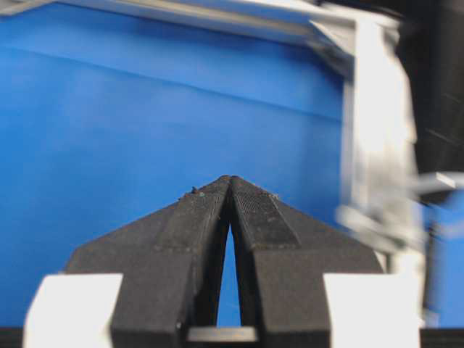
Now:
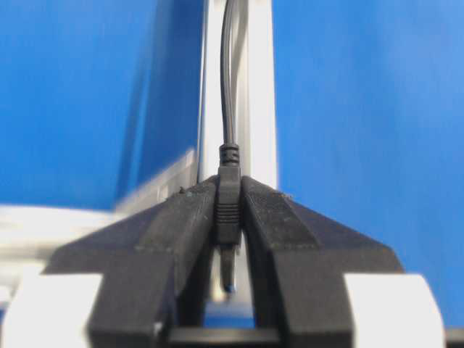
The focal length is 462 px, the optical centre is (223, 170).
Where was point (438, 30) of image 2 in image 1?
out of view
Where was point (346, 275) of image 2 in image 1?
on the gripper
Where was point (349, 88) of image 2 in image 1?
out of view
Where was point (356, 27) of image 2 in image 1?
out of view
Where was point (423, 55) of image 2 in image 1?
out of view
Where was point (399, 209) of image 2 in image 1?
out of view
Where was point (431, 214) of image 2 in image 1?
out of view
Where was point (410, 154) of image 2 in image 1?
out of view
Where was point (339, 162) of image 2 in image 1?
out of view
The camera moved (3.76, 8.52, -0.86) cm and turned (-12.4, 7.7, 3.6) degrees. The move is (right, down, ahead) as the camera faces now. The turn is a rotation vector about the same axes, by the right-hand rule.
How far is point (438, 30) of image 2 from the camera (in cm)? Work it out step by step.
Match in image 1: out of view, so can't triangulate
Depth by eye ≈ 27.4 cm
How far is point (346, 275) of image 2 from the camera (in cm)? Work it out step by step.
Match in image 1: it moves with the camera, so can't triangulate
Depth by eye ≈ 7.0 cm
